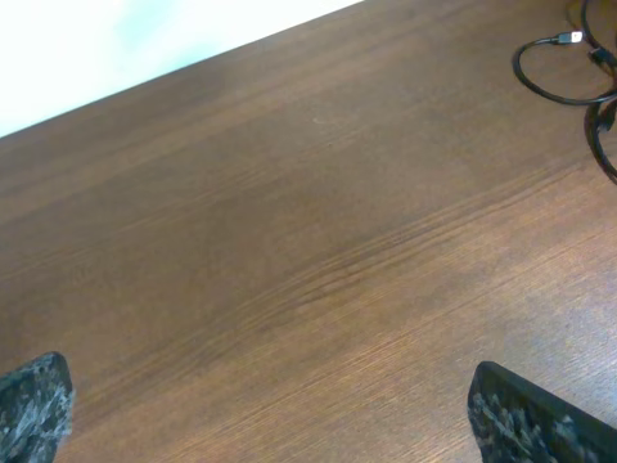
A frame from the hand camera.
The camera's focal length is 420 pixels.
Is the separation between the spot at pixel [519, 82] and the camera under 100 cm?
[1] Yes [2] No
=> [1] Yes
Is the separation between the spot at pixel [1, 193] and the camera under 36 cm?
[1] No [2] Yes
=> [1] No
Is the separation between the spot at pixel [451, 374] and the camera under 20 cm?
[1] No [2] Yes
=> [1] No
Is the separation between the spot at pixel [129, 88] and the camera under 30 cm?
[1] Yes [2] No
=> [2] No
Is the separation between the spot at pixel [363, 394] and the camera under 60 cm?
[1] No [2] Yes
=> [2] Yes
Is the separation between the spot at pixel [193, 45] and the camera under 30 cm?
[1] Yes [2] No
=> [2] No
